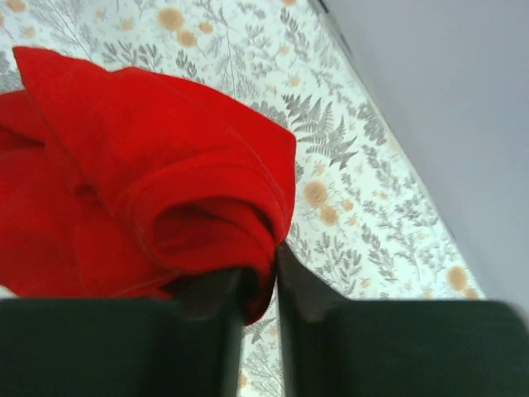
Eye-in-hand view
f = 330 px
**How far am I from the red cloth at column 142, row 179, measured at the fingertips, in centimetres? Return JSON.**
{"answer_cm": 5.9}

